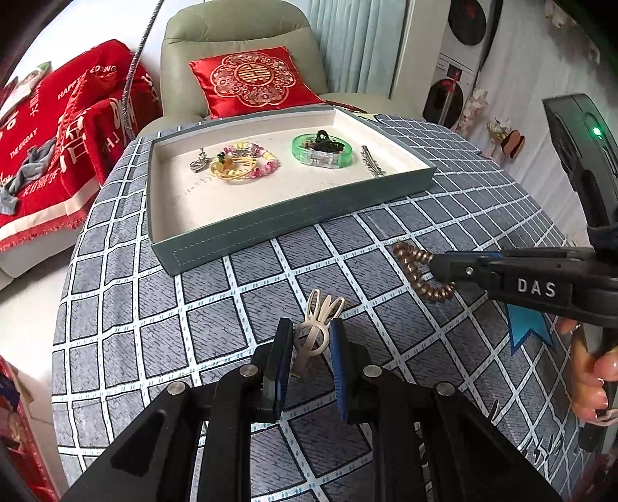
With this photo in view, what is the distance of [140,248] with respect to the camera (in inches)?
6.65

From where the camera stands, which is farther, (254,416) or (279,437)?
(279,437)

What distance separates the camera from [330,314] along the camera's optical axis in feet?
0.45

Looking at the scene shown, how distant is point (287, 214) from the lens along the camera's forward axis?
0.563 feet

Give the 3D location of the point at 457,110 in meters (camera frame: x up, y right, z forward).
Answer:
(1.271, 1.206, 1.387)

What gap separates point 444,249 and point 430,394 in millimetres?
170

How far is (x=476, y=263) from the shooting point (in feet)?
0.40

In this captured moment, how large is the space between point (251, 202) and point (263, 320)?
0.11 meters

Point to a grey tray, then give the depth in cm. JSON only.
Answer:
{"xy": [270, 227], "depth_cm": 17.3}

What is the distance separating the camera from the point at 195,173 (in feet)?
0.76

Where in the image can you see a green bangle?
[322, 155]

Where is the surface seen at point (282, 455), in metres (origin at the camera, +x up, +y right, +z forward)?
(-0.101, -0.016, 0.095)

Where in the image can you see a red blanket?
(58, 135)

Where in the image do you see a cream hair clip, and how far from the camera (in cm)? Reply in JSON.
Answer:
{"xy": [317, 326], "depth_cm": 12.7}

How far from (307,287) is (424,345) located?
91 millimetres

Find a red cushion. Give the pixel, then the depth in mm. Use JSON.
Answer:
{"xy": [255, 81], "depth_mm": 638}

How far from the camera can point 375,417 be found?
0.06 metres

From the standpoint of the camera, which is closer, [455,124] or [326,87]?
[326,87]

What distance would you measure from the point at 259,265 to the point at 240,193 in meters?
0.09

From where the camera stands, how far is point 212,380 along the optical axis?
11.7cm

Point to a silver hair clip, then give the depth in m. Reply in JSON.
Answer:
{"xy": [372, 161], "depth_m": 0.266}

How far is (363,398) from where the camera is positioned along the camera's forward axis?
0.223 ft

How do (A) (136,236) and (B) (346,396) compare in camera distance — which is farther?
(A) (136,236)
